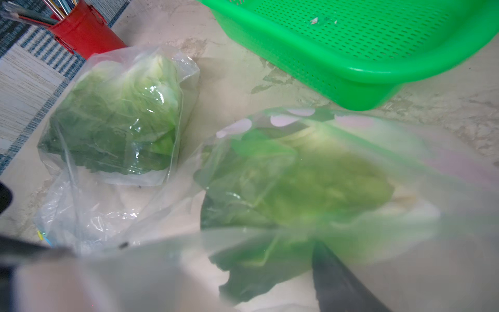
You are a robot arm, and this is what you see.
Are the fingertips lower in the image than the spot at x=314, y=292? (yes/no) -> No
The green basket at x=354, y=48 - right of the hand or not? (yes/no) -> Yes
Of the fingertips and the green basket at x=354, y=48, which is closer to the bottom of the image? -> The fingertips
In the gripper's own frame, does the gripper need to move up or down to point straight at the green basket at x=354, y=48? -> Up
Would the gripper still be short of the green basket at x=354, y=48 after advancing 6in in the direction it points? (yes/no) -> Yes
